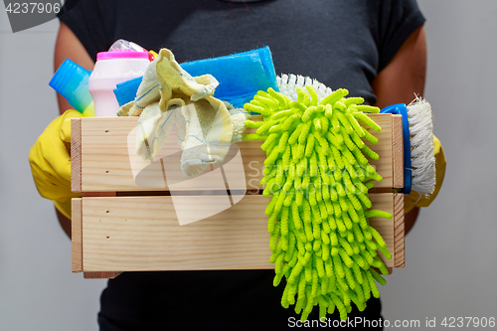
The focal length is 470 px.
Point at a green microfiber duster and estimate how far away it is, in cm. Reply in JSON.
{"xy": [319, 195], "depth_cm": 46.7}
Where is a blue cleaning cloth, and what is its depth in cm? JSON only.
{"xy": [238, 75], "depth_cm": 50.1}
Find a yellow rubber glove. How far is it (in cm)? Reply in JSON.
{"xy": [55, 162], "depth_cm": 57.4}
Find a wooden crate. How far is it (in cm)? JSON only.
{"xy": [154, 216], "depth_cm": 51.2}
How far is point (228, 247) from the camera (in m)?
0.52
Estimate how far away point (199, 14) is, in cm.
75.3
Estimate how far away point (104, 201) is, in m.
0.51
